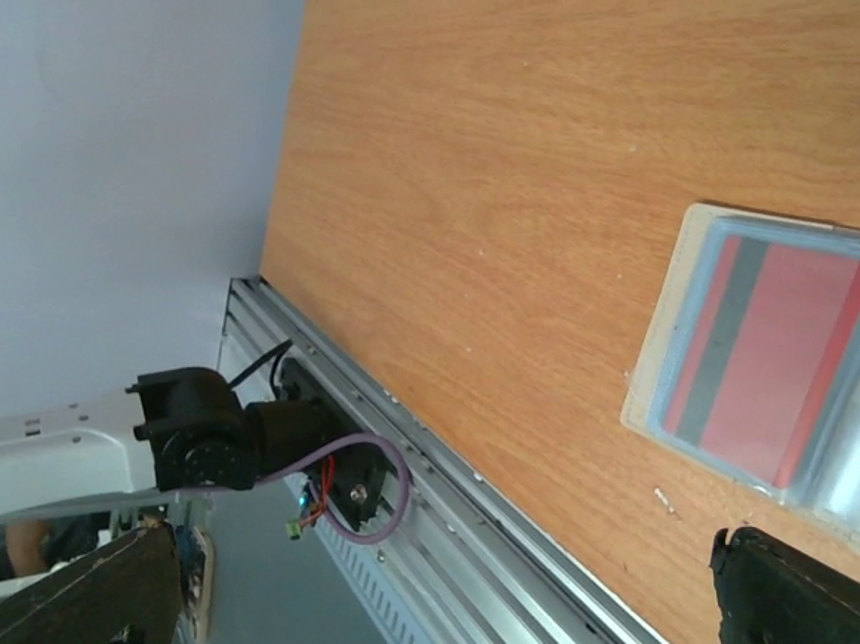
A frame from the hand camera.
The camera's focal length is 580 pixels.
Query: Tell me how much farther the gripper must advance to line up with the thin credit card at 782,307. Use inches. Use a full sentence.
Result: Counting only the direction the gripper points, the thin credit card at 782,307 is ahead of the jaw tips by 5 in.
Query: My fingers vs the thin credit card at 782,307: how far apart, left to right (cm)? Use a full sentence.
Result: For the fingers to line up with the thin credit card at 782,307, the hand should shift 12 cm right.
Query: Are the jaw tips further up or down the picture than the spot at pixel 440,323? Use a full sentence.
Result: The jaw tips are further down in the picture.
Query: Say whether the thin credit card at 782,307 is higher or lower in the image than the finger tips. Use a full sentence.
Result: The thin credit card at 782,307 is higher in the image.
